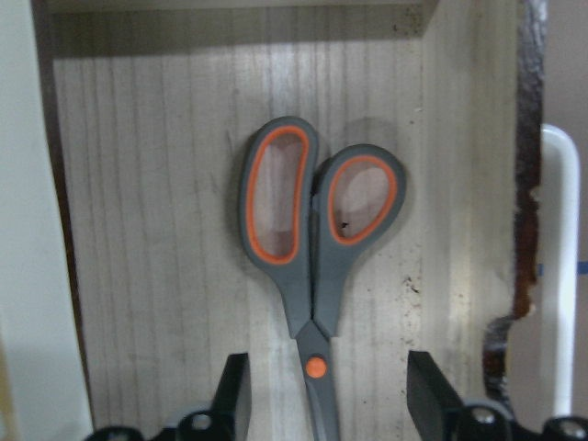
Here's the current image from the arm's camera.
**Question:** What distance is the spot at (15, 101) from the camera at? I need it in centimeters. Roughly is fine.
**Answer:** about 12 cm

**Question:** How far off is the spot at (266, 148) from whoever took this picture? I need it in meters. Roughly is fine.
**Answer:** about 0.21 m

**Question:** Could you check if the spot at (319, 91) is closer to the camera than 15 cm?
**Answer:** no

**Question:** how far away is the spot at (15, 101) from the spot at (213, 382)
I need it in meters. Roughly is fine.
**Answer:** about 0.16 m

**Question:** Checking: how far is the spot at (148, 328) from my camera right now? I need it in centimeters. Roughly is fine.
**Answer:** about 21 cm

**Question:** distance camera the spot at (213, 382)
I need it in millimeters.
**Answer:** about 217 mm

